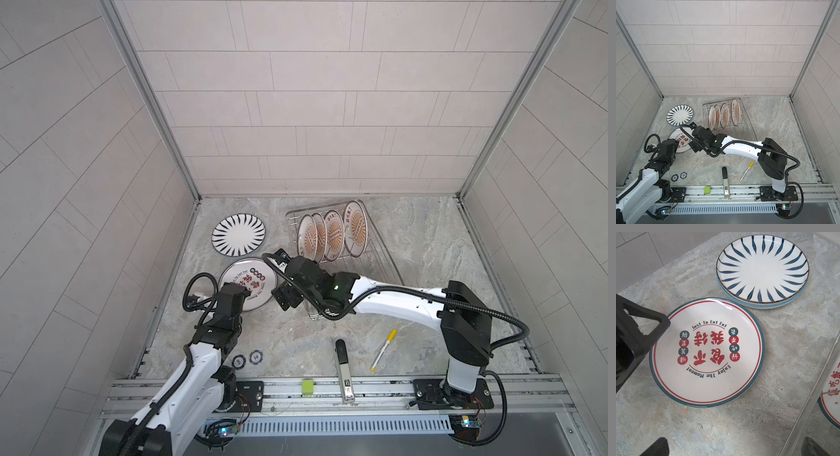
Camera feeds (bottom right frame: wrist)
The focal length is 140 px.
**Question:** how far left-right is the red-character plate at (708, 352) relative to the hand
(a) right: 38 mm
(b) left: 38 mm
**Answer:** b

**Question:** How far is the striped plate at (762, 269) from the end effector fingertips?
(a) 1257 mm
(b) 671 mm
(c) 358 mm
**Answer:** c

**Question:** Give me the depth of the red-character plate at (708, 352).
(a) 62 mm
(b) 267 mm
(c) 30 mm
(d) 128 mm
**Answer:** b

